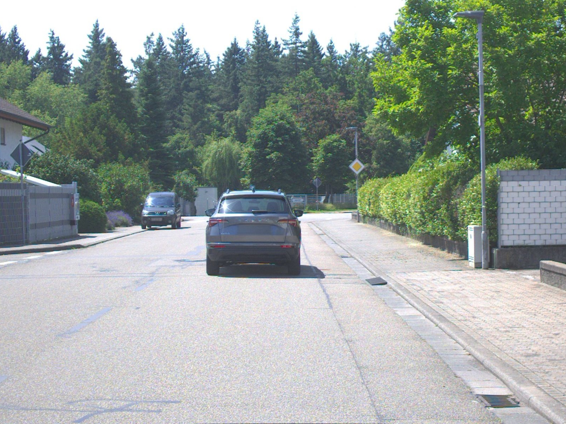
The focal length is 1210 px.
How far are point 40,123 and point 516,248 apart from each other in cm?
4185

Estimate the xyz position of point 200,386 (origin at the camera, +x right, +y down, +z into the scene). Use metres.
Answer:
(-0.65, 1.36, 9.49)

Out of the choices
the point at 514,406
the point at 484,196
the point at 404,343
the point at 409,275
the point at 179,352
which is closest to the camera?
the point at 514,406

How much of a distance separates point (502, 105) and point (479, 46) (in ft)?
4.85

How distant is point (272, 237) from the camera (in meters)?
21.7

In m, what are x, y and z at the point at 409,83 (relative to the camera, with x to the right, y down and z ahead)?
(2.87, -2.89, 27.46)

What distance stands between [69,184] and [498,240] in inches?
971

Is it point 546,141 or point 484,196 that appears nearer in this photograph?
point 484,196

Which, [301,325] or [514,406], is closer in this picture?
[514,406]

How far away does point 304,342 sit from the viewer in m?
12.2

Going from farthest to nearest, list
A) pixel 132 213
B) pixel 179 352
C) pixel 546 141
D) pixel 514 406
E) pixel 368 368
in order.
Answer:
pixel 132 213
pixel 546 141
pixel 179 352
pixel 368 368
pixel 514 406

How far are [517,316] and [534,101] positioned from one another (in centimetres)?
1157

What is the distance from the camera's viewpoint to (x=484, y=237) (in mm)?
23171

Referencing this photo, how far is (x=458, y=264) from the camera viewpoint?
24165 mm

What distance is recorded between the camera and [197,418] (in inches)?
325

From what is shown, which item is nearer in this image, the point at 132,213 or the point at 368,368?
the point at 368,368

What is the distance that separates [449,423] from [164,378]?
109 inches

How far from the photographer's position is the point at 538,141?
25568 mm

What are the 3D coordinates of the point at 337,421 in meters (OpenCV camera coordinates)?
(0.37, 1.40, 8.15)

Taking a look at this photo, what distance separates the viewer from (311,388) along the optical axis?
9.37m

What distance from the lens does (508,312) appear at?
14.9 m

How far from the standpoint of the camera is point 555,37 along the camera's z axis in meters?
26.0

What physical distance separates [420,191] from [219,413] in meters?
27.2
